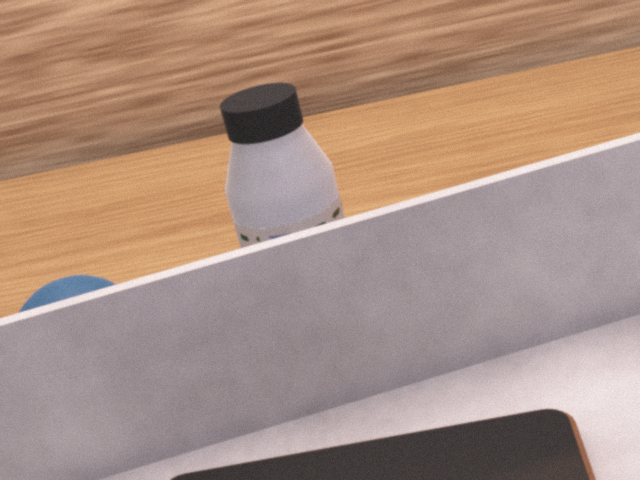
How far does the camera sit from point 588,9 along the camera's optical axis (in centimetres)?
72.9

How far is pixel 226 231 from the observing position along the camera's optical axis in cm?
59.9

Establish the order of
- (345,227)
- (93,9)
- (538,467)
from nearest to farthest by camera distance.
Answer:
(538,467) → (345,227) → (93,9)

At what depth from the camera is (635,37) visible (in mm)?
737

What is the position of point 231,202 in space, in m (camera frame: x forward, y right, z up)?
(0.432, -0.034, 0.015)

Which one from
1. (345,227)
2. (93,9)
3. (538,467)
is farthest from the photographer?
(93,9)

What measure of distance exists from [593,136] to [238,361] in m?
0.285

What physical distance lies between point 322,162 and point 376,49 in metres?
0.328

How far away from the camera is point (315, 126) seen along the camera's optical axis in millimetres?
718

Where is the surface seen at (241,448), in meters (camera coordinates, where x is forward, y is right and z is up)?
(0.411, -0.029, -0.077)

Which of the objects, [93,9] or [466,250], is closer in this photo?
[466,250]

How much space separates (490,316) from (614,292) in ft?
0.164

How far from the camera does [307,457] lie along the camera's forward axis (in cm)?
38.4

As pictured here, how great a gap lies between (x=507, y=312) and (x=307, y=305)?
7.8 centimetres

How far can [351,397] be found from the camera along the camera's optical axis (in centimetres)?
42.1

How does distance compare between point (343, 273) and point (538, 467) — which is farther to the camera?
point (343, 273)

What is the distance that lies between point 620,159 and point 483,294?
7.0cm

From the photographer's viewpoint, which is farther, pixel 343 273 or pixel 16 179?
pixel 16 179

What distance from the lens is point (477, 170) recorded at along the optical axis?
59.8cm

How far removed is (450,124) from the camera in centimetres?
66.8

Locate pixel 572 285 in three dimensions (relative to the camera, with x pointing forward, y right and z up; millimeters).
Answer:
(421, 96, -17)

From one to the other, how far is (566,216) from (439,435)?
0.095 metres

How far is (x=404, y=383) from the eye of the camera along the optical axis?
424 mm
